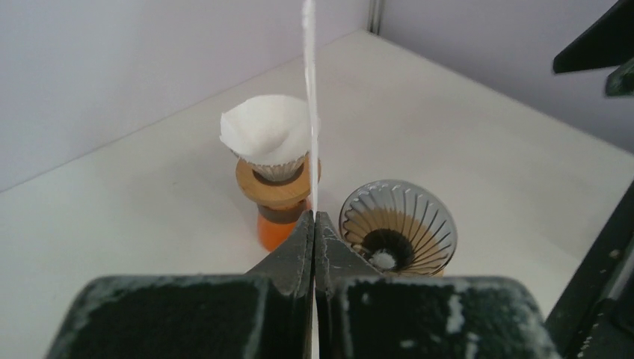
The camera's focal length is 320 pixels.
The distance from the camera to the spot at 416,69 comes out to 778 mm.
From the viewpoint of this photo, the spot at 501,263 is 450 mm away.
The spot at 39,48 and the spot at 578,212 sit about 856 mm from each other.
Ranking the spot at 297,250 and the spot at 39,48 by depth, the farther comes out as the spot at 39,48.
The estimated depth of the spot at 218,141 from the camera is 615 mm.
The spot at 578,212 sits 505 mm from the camera.
